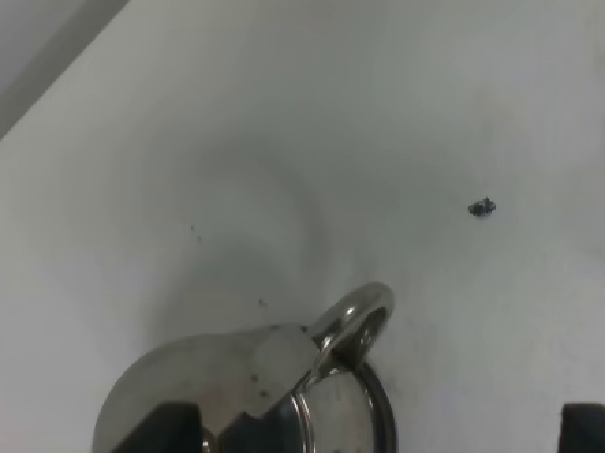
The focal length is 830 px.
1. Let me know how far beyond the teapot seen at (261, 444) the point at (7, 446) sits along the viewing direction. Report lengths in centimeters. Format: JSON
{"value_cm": 13.5}
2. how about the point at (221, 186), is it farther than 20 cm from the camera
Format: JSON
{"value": true}
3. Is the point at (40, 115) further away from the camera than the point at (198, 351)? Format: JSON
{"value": true}
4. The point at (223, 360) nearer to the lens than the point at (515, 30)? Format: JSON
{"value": true}
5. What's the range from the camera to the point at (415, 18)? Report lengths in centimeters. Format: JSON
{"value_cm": 36.7}
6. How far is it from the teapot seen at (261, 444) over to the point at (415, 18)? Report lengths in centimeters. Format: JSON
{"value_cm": 20.5}
